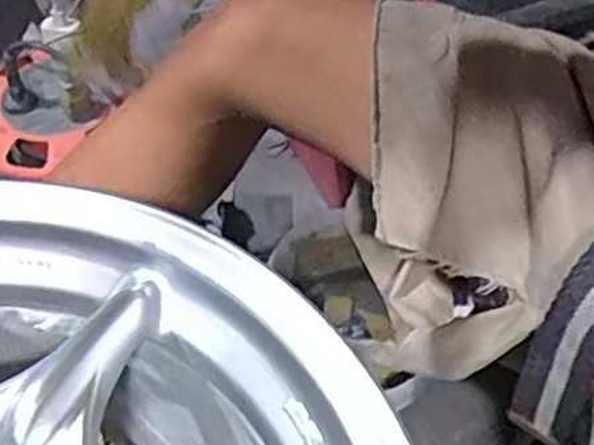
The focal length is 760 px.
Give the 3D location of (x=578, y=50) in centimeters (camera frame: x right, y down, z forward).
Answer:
(18.6, -11.4, 50.8)

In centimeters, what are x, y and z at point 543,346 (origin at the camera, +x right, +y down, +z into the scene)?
(13.1, 6.6, 42.5)

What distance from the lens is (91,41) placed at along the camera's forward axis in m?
0.348

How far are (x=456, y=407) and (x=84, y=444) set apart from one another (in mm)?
408

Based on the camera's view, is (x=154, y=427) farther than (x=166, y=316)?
Yes

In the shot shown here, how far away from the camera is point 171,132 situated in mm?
562

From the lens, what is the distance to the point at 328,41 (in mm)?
534

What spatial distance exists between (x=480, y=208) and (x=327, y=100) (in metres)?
0.137

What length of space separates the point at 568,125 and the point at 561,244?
0.076m

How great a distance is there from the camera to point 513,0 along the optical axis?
70.6 centimetres

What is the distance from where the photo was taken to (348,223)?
0.664m

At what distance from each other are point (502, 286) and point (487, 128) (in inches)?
3.78

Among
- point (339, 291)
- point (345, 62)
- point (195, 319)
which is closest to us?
point (195, 319)

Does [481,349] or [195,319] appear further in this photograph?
[481,349]

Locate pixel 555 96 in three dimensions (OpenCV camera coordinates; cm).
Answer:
(15.7, -7.7, 47.0)

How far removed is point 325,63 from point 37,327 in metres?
0.262

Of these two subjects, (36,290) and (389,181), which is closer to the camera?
(36,290)

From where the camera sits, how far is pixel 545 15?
27.40 inches

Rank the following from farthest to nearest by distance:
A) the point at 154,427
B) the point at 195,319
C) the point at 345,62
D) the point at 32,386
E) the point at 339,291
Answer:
the point at 339,291, the point at 345,62, the point at 154,427, the point at 195,319, the point at 32,386

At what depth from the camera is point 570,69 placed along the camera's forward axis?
486 millimetres

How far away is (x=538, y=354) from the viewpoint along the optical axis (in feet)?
1.422

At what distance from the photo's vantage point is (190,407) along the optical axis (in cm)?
44.5

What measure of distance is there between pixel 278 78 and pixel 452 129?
0.131 metres
